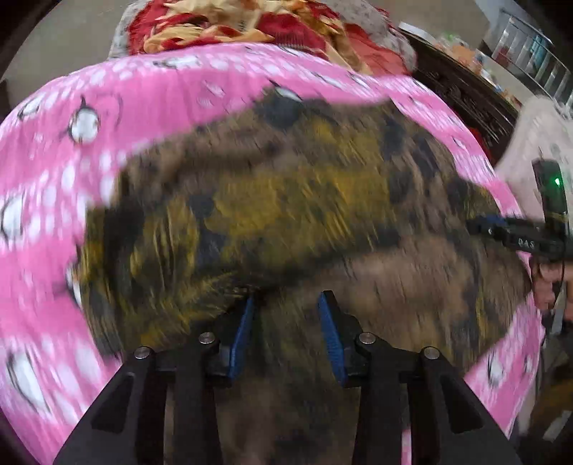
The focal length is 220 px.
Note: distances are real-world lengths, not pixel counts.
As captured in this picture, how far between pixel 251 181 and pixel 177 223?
0.050 meters

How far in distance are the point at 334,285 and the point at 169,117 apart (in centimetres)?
16.9

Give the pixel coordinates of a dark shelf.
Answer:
[465, 89]

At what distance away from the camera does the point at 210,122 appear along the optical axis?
146 mm

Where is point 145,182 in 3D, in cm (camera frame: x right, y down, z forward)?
(-9.0, -3.7, 11.6)

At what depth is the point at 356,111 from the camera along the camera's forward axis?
19.0 centimetres

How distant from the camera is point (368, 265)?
124 mm

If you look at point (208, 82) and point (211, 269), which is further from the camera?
point (208, 82)

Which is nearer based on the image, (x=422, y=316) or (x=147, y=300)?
(x=147, y=300)

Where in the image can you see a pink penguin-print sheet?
(53, 178)

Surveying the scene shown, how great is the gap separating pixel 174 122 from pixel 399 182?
0.625ft

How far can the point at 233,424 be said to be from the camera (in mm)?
73

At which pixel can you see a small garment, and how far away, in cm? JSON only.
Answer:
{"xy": [286, 200], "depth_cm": 12.6}

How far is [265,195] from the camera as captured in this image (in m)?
0.124

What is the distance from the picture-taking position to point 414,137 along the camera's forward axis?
20.1 centimetres

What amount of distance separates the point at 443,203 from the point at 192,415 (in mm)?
242

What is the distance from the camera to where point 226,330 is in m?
0.078

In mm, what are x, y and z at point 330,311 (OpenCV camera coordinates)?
(19, 31, 91)

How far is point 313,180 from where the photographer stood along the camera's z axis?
0.139 meters

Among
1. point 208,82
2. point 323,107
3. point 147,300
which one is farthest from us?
point 323,107
